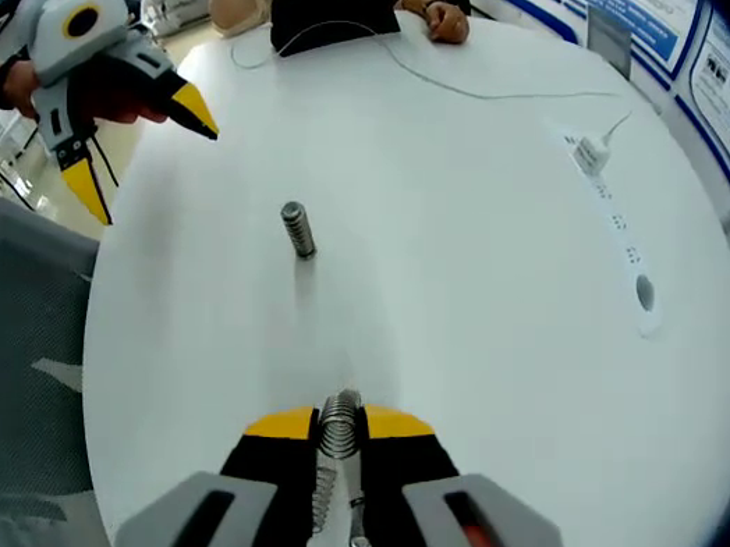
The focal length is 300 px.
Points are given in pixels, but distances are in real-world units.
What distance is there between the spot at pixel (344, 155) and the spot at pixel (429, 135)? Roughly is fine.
Looks like 0.09 m.
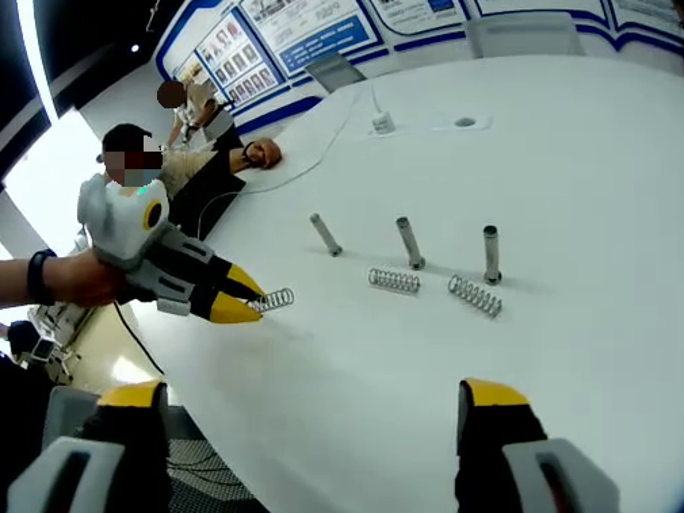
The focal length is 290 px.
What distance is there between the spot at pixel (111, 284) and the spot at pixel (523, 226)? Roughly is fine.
Looks like 0.40 m.
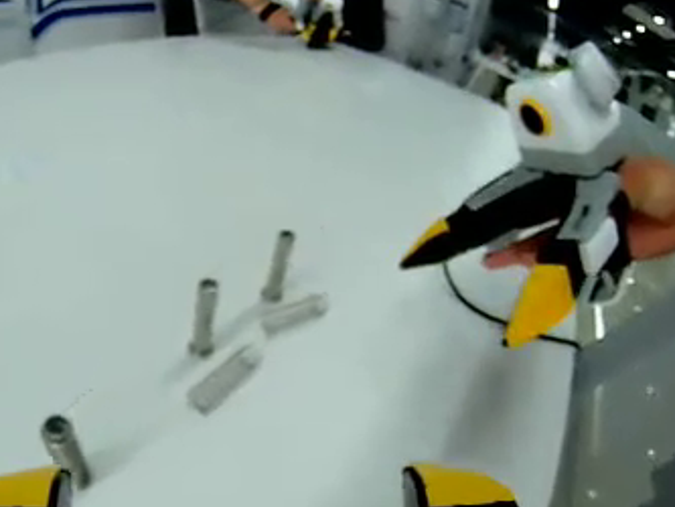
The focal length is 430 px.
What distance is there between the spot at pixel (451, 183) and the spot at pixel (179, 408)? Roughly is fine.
Looks like 0.53 m.
